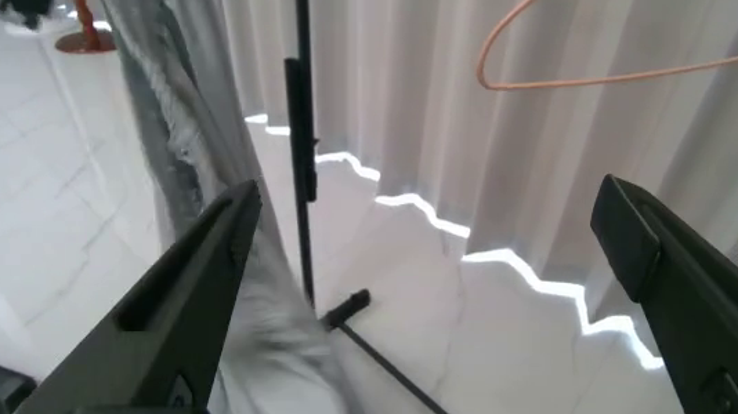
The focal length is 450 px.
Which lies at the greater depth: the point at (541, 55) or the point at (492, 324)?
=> the point at (492, 324)
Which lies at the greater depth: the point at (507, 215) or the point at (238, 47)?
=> the point at (238, 47)
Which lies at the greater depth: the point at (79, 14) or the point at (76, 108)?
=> the point at (79, 14)
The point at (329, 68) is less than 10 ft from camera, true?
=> yes
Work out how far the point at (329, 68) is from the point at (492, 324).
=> approximately 3.5 ft
